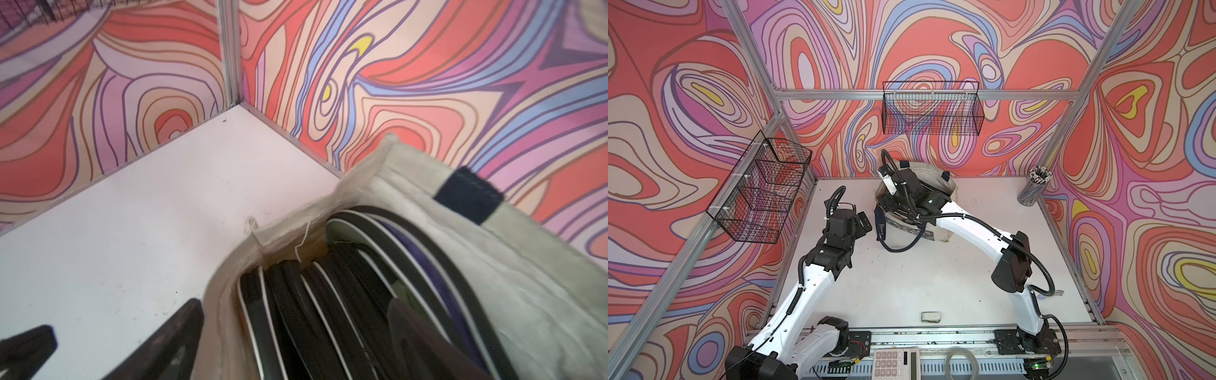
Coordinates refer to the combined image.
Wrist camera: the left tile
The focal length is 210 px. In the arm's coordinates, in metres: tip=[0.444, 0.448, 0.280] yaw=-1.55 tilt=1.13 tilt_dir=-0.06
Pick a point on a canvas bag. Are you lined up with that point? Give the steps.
Canvas bag: at (510, 280)
Spot straight below the gripper: (264, 349)
Offset right in the image ≈ 0.175 m
Offset up in the image ≈ 0.031 m
Image right, in the arm's axes = (cos(yaw), sin(yaw)) = (cos(-1.55), sin(-1.55)) = (0.021, -1.000)
Image up, in the arm's axes = (-sin(yaw), cos(yaw)) = (1.000, 0.021)
Move = offset right * image right + offset up * image up = 0.175 * (0.021, -1.000) + 0.031 * (1.000, 0.021) = (0.035, -0.174) m
New position = tip + move = (0.444, 0.448) + (0.035, -0.174) = (0.479, 0.274) m
Distance to move = sqrt(0.035^2 + (-0.174)^2) = 0.177 m
Lined up (within 0.02 m)? 0.177 >= 0.02, so no
